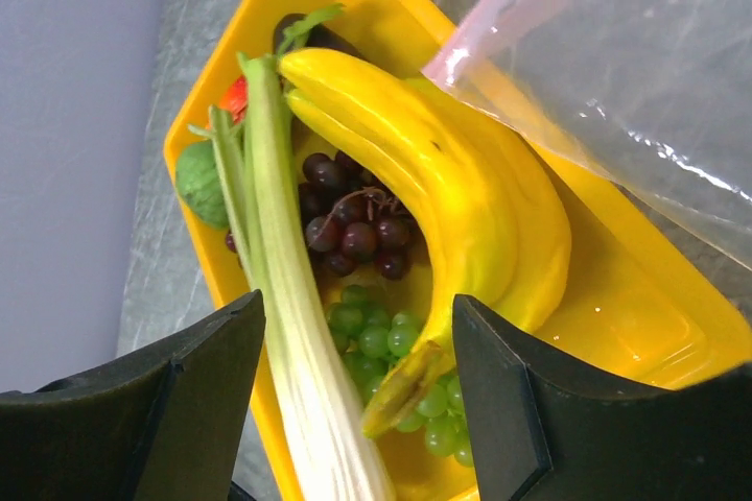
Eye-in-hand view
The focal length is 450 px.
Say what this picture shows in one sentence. Two dark gripper fingers are over a yellow tray holding bananas, celery, dark and green grapes and other produce, with a clear plastic bag to the side.
Which way is the bananas at pixel column 448, row 177 from the gripper, left or right? right
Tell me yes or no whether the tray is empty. No, it holds produce.
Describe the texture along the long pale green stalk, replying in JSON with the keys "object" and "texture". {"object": "pale green stalk", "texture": "lengthwise ridges"}
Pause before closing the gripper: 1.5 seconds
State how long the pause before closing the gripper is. 1.5 seconds
